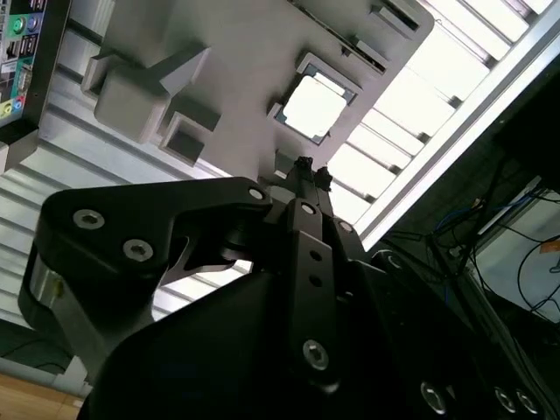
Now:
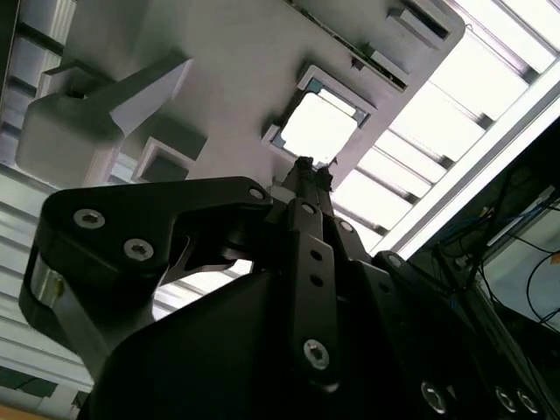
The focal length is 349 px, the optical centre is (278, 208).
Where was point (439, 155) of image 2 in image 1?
[418, 131]
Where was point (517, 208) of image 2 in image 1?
[507, 198]
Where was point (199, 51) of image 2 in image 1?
[216, 41]
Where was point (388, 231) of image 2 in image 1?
[375, 199]
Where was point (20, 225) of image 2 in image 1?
hidden
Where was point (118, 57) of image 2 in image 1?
[148, 46]
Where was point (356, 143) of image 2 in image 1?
[346, 119]
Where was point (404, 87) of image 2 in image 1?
[384, 70]
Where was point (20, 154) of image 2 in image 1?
[99, 109]
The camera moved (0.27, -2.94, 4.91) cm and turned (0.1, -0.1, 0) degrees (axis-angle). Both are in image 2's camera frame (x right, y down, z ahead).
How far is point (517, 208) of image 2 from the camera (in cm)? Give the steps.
In image 1: (507, 198)
Lens distortion: small
Corrected for the turn = (507, 198) rotated by (-0.1, 0.1, 0) degrees = (508, 199)
Shift in x = 508 - 517 = -9 px, too small to triangulate
Depth ~ 116.8 cm
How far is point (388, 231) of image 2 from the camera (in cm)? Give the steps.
In image 1: (375, 199)
Lens distortion: small
Corrected for the turn = (375, 199) rotated by (-0.1, 0.1, 0) degrees = (376, 200)
Shift in y = 200 - 231 = -31 px
Pixels from centre = 200 - 208 = -8 px
Depth = (focal length * move down - pixels from centre * move ahead) / shift = (349 * (-2.94) - (-8) * 4.91) / (-31) = (-1026.06 - (-39.28)) / (-31) = -986.78 / (-31) = 31.8 cm
